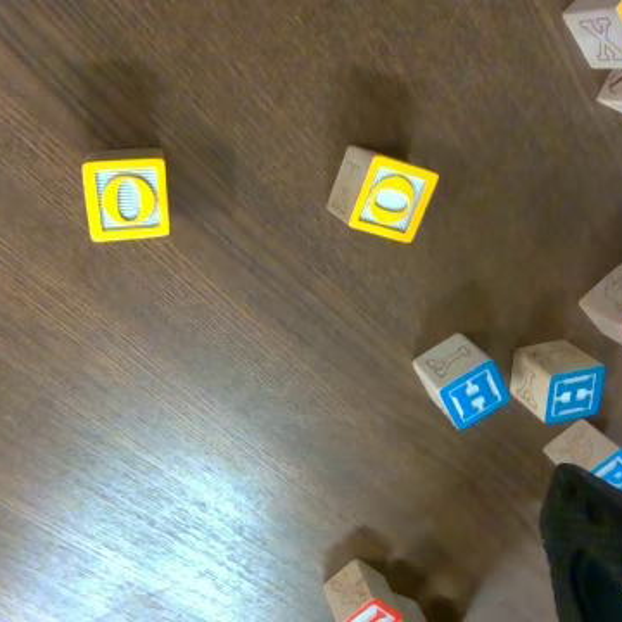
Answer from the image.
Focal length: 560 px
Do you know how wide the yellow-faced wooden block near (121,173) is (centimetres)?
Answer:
3.1 centimetres
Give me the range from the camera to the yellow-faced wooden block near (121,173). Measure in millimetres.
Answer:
207 millimetres
